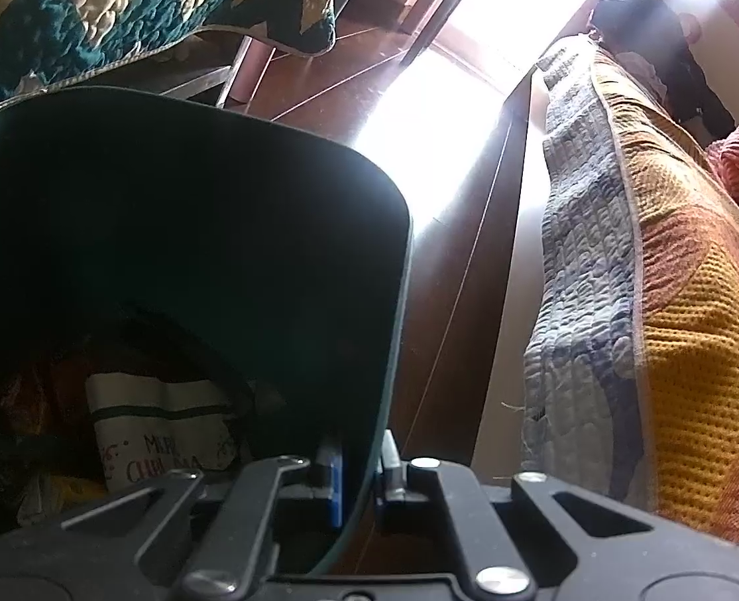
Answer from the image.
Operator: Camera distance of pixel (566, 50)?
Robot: About 1.126 m.
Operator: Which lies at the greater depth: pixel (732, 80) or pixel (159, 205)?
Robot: Pixel (732, 80).
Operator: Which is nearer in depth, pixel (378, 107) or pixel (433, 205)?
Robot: Pixel (433, 205).
